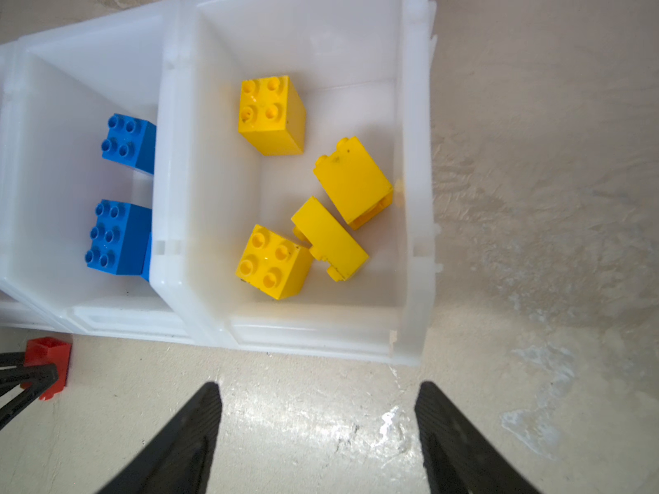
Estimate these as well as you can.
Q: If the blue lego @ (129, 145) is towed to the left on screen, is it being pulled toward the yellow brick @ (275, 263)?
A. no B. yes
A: A
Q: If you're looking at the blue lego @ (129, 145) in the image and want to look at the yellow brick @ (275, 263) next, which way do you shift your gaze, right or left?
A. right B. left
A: A
